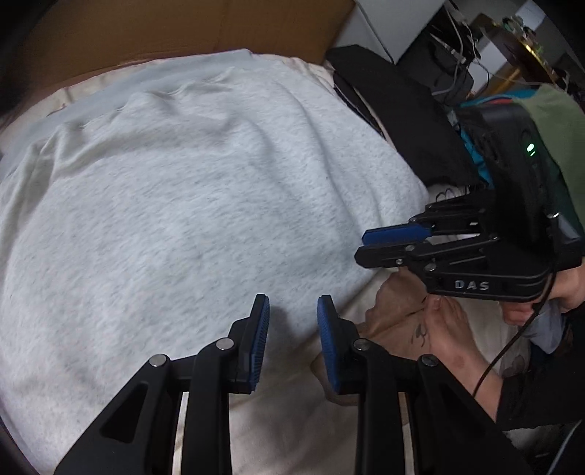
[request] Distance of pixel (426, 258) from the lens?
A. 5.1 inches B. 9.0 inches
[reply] A.
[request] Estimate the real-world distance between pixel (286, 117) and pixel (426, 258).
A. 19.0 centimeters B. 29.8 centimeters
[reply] A.
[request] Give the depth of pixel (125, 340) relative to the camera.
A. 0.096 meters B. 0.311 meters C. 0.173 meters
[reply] A.
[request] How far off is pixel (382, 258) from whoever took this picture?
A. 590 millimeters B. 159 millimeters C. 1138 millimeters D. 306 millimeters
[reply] B.
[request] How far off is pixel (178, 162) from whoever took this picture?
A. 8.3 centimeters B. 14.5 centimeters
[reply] B.
